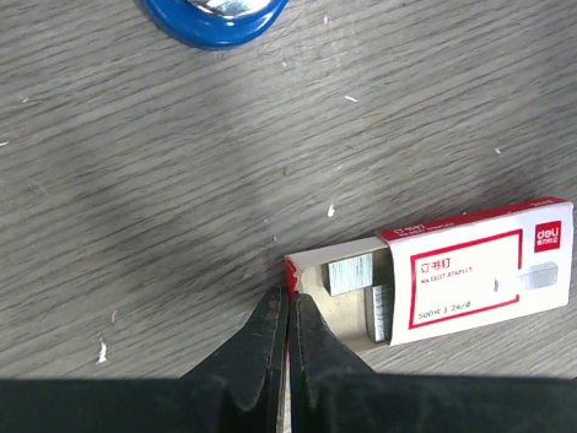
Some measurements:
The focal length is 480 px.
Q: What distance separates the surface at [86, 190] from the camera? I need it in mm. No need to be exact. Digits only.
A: 122
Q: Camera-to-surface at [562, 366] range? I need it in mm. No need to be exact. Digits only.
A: 210
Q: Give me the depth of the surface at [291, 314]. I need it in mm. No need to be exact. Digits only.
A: 120
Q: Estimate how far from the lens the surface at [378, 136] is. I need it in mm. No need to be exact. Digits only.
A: 143
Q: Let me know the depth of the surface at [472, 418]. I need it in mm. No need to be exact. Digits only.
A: 32
